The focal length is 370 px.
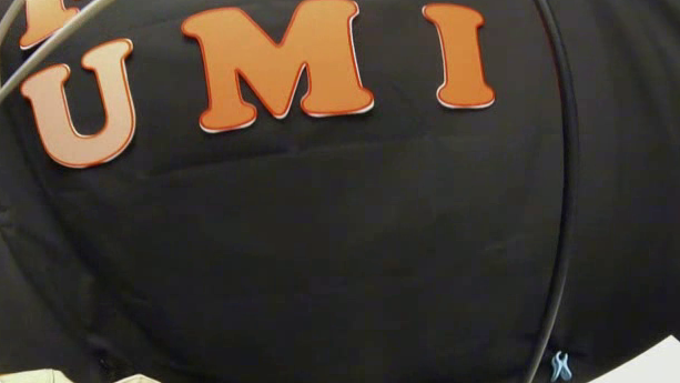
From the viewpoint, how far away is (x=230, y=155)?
711 mm

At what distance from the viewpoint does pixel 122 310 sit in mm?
759

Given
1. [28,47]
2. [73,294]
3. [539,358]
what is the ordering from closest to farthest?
1. [539,358]
2. [28,47]
3. [73,294]

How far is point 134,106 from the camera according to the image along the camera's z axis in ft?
2.140

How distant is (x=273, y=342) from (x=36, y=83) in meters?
0.977

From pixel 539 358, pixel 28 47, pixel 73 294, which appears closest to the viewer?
pixel 539 358

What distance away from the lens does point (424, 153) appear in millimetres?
763

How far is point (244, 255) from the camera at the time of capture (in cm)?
76.6

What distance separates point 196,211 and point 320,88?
400 mm

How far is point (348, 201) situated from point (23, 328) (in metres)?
0.946

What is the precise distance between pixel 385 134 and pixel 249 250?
0.418m

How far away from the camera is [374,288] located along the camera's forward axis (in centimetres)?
82.7

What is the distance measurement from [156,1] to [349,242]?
770 mm

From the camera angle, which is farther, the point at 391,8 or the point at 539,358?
the point at 391,8

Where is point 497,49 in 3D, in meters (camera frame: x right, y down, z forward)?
(0.389, -0.405, 0.735)

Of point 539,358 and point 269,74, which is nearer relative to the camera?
point 539,358

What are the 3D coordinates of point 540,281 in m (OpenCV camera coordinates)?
(0.609, 0.261, 0.899)

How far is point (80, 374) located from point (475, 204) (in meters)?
1.216

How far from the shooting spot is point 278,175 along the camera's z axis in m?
0.734

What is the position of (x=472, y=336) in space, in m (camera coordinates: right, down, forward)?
(0.410, 0.459, 0.913)

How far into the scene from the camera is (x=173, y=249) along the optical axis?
741mm

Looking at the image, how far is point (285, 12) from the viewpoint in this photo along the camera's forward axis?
0.653 metres

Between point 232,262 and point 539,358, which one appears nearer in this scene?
point 539,358
